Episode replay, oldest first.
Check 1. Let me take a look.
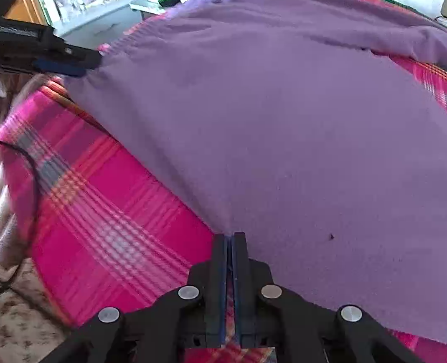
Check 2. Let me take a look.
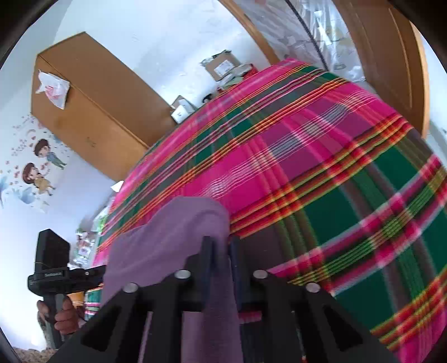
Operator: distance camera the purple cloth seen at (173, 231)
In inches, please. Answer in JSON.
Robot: {"estimate_in": 6.3}
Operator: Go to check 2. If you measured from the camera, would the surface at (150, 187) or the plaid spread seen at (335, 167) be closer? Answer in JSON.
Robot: {"estimate": "plaid spread seen at (335, 167)"}
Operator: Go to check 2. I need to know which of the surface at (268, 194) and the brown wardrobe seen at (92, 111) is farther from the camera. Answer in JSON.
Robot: {"estimate": "brown wardrobe seen at (92, 111)"}
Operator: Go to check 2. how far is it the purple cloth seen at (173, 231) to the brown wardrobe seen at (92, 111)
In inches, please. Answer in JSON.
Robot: {"estimate_in": 49.5}
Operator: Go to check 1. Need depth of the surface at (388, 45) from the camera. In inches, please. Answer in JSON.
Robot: {"estimate_in": 8.7}
